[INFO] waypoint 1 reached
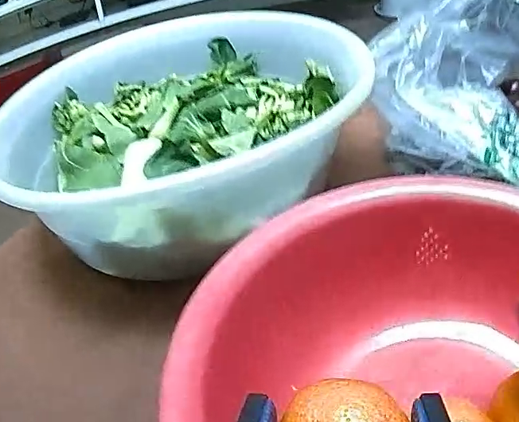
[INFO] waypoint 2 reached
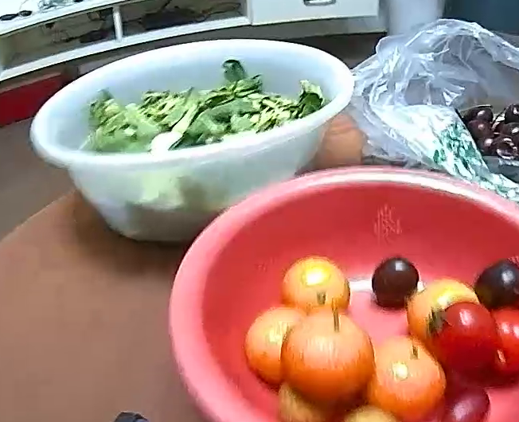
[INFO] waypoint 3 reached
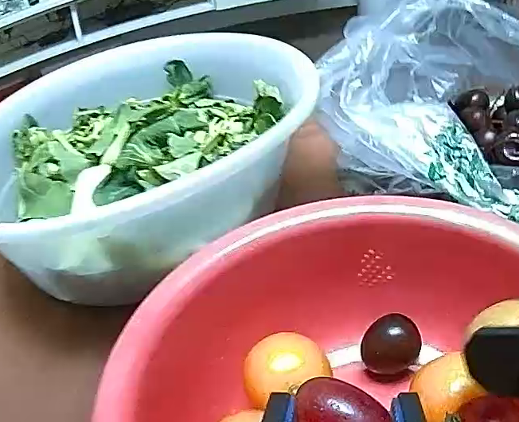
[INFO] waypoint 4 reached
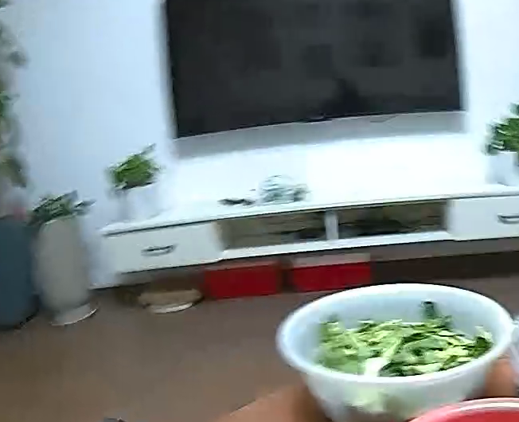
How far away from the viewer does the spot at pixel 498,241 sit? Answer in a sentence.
It's roughly 216.7 cm from the lens.
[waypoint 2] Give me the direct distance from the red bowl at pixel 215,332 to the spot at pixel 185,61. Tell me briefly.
~30.7 cm
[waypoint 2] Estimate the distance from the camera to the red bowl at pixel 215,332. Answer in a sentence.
Its depth is about 21.0 cm.
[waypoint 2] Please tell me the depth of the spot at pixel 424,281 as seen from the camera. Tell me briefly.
27.4 cm, roughly.
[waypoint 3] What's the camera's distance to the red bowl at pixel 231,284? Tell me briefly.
Somewhere near 19.9 cm.
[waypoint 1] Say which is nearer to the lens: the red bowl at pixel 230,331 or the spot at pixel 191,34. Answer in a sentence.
The red bowl at pixel 230,331 is nearer the lens.
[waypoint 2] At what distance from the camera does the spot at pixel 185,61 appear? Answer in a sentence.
It's about 44.3 cm away.
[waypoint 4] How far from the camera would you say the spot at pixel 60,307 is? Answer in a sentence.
The camera is 223.3 cm from the spot at pixel 60,307.
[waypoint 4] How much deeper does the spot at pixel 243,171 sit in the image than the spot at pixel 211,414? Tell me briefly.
Roughly 98.6 cm.
